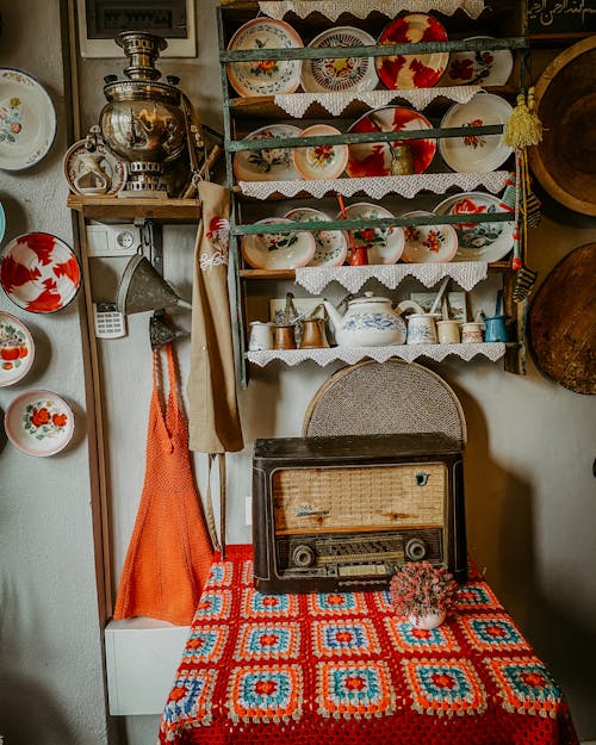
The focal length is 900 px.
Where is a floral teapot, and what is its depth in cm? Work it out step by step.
Position in the image: (367, 323)
Edge pixels: (329, 318), (404, 327)
Apparent size = sqrt((404 - 329)^2 + (327 - 318)^2) = 76 px
Actual size: about 21.5 cm
Distance from the camera = focal length * actual size / apparent size = 900 * 21.5 / 76 = 254.6 cm
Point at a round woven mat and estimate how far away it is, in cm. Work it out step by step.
Position in the image: (385, 403)
Edge pixels: (309, 404), (459, 403)
Apparent size = sqrt((459 - 309)^2 + (404 - 403)^2) = 150 px
Actual size: about 45.3 cm
Distance from the camera = focal length * actual size / apparent size = 900 * 45.3 / 150 = 271.8 cm
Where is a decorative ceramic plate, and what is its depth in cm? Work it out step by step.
Position in the image: (386, 150)
Edge pixels: (348, 159), (432, 125)
Apparent size = sqrt((432 - 348)^2 + (159 - 125)^2) = 91 px
Actual size: about 26.4 cm
Distance from the camera = focal length * actual size / apparent size = 900 * 26.4 / 91 = 261.1 cm
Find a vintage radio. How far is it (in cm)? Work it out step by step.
Position in the image: (355, 509)
Edge pixels: (253, 526), (463, 495)
Apparent size = sqrt((463 - 253)^2 + (526 - 495)^2) = 212 px
Actual size: about 55.5 cm
Distance from the camera = focal length * actual size / apparent size = 900 * 55.5 / 212 = 235.6 cm
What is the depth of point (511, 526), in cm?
286.2
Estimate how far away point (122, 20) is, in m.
2.673
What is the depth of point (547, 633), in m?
2.899
